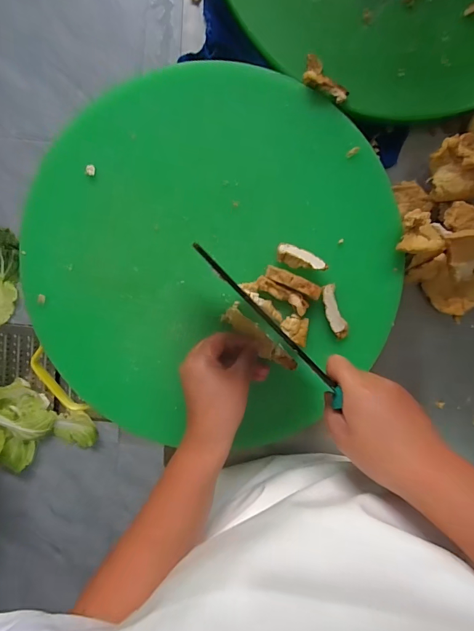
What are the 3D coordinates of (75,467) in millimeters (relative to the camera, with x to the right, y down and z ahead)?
(-599, 565, 1381)

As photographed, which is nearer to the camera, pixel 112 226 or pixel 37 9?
pixel 112 226

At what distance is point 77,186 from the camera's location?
39.6 cm

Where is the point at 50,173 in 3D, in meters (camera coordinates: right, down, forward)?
(-0.197, -0.150, 0.393)

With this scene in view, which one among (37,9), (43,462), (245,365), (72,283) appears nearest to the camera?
(245,365)

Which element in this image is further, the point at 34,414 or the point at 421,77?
the point at 34,414

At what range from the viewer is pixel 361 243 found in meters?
0.391

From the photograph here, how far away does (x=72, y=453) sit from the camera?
4.487 ft

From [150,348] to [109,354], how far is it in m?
0.048

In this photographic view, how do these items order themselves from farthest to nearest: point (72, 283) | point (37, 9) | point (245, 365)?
point (37, 9) > point (72, 283) > point (245, 365)

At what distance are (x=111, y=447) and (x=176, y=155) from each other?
4.085 feet

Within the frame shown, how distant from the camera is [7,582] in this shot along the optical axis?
1.395 metres

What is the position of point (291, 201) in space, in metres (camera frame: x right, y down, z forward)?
(0.057, -0.120, 0.392)

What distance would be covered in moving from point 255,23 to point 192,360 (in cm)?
34.1

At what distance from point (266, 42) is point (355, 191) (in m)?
0.175

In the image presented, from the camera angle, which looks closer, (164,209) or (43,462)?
(164,209)

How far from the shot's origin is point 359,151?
0.377 meters

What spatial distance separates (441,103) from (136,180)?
1.071ft

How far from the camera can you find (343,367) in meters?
0.308

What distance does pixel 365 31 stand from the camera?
37.3cm

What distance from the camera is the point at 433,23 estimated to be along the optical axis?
0.372 metres

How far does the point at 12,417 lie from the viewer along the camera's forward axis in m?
1.298

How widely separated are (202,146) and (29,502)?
153.0cm
